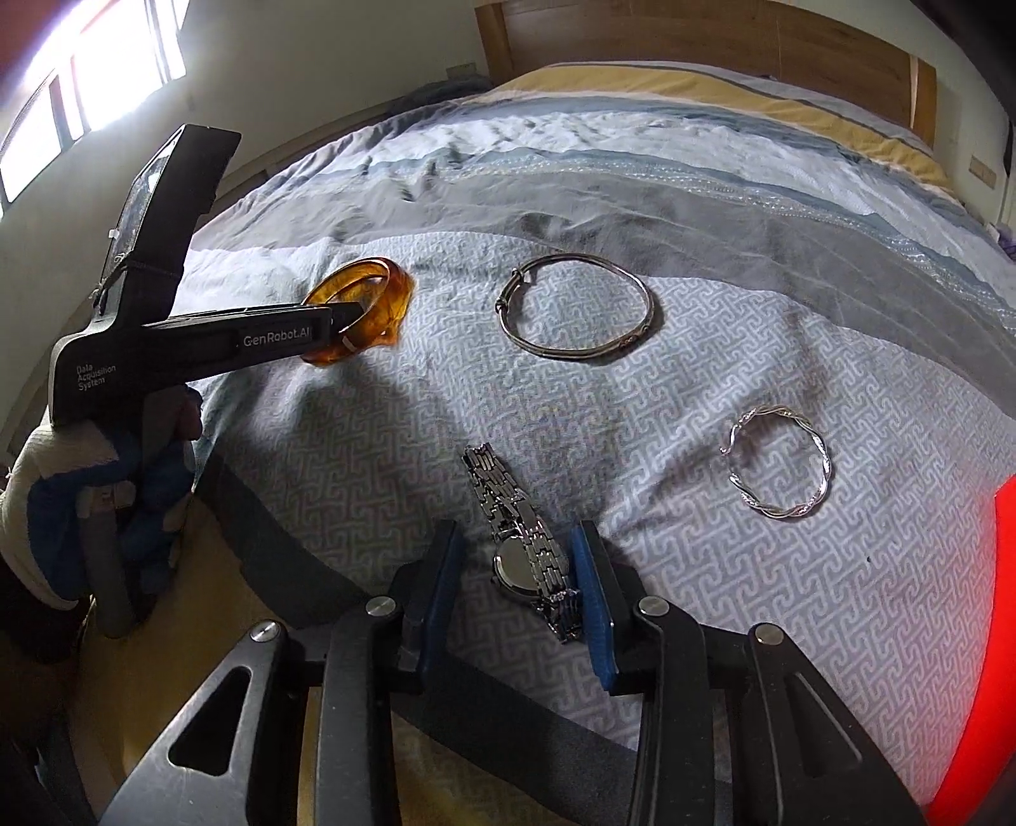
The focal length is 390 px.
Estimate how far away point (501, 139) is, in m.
0.426
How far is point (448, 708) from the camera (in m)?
0.080
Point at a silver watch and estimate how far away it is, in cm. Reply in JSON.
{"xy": [531, 563], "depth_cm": 10.1}
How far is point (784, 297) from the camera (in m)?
0.141
